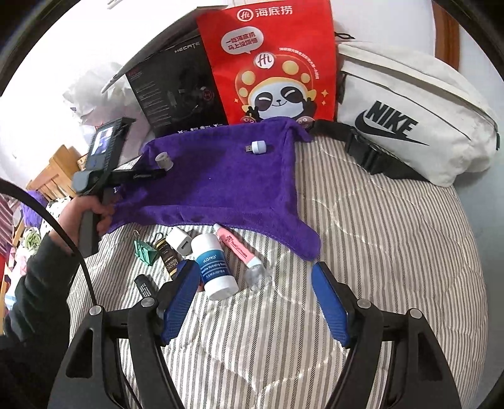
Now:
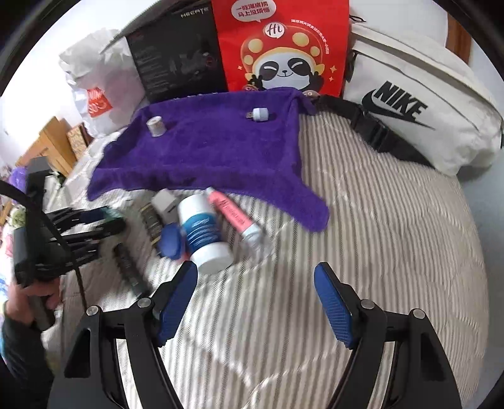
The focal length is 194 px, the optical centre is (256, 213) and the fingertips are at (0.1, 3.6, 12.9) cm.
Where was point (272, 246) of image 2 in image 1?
[272, 274]
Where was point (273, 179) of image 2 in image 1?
[270, 217]
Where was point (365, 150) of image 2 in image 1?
[359, 173]
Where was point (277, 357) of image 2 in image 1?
[277, 366]
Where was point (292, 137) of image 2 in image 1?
[286, 173]
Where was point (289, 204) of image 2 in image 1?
[285, 236]
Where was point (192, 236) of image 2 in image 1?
[204, 270]
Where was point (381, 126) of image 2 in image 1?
[372, 149]
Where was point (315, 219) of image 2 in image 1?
[308, 249]
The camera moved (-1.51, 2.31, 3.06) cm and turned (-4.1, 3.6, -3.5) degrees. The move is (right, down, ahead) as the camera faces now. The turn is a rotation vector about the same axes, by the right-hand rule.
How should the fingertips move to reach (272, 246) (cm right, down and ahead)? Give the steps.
Same point in image 1: (272, 274)
Lens distortion: small
Without the rotation = (272, 274) rotated by (4.1, -3.6, 3.5) degrees = (256, 259)
Disparity in x = 256 - 272 = -16 px
Pixels from centre = 256 - 256 = 0 px
Depth = (focal length * move right - pixels from centre * move ahead) / disparity = (194 * (-1.51) - 0 * 3.06) / (-16) = (-292.94 - 0) / (-16) = -292.94 / (-16) = 18.3 cm
Right of the camera = (x - centre x) * depth / focal length = (272 - 256) * 18.3 / 194 = 1.5 cm
Down from the camera = (y - centre y) * depth / focal length = (246 - 213) * 18.3 / 194 = 3.1 cm
Offset = (right, down, depth) - fingertips = (1.5, 3.1, 18.3) - (0.1, 3.6, 12.9) = (1.4, -0.5, 5.4) cm
Between the fingers? no
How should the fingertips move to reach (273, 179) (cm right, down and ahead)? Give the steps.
Same point in image 1: (270, 217)
Lens distortion: small
Without the rotation = (270, 217) rotated by (4.1, -3.6, 3.5) degrees = (258, 204)
Disparity in y = 204 - 179 = 25 px
Pixels from centre = 204 - 213 = -9 px
Depth = (focal length * move down - pixels from centre * move ahead) / disparity = (194 * 2.31 - (-9) * 3.06) / 25 = (448.14 - (-27.54)) / 25 = 475.68 / 25 = 19.0 cm
Right of the camera = (x - centre x) * depth / focal length = (273 - 256) * 19.0 / 194 = 1.7 cm
Down from the camera = (y - centre y) * depth / focal length = (179 - 213) * 19.0 / 194 = -3.3 cm
Offset = (right, down, depth) - fingertips = (1.7, -3.3, 19.0) - (0.1, 3.6, 12.9) = (1.6, -6.9, 6.1) cm
Between the fingers? no
